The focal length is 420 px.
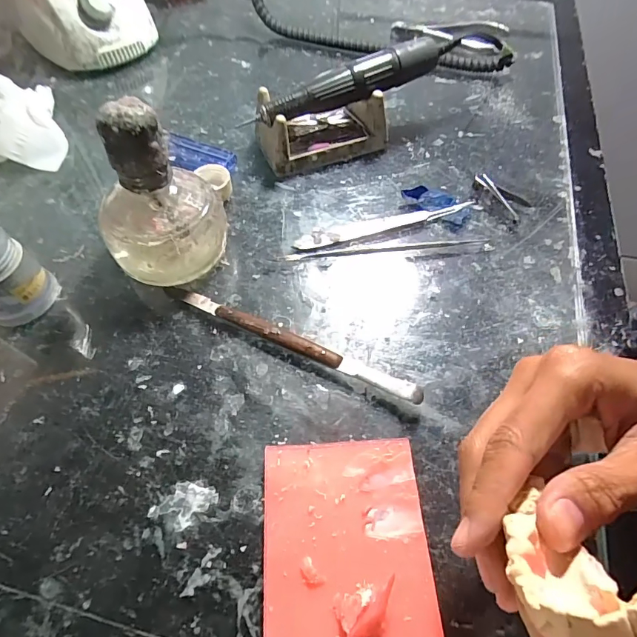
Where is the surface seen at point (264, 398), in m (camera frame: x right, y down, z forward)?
(-0.031, 0.046, 0.237)

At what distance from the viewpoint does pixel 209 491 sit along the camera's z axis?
0.21 m

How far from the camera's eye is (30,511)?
20.6 cm

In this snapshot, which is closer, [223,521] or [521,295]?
[223,521]

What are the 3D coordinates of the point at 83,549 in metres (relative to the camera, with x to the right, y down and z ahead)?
(-0.112, 0.110, 0.198)

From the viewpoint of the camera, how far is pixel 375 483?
0.21 m

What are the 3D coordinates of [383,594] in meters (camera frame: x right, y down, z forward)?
(0.027, 0.116, 0.175)

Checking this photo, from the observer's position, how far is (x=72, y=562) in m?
0.20

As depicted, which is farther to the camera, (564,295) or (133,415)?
(564,295)

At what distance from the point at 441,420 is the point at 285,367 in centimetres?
9.4

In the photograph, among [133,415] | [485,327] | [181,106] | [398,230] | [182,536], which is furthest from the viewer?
[181,106]

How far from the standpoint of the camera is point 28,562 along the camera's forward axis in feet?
0.64

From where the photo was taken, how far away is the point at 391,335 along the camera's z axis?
260 mm

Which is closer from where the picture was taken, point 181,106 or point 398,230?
point 398,230

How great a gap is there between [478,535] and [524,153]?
1.061ft

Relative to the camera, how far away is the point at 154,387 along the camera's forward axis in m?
0.24

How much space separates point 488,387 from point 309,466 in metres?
0.11

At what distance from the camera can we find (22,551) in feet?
0.65

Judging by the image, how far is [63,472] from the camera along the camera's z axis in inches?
8.49

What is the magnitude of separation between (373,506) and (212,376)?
0.11m

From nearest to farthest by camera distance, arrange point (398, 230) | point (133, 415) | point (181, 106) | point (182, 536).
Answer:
point (182, 536)
point (133, 415)
point (398, 230)
point (181, 106)

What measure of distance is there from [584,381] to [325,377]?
130 mm

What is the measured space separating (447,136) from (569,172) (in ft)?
0.34
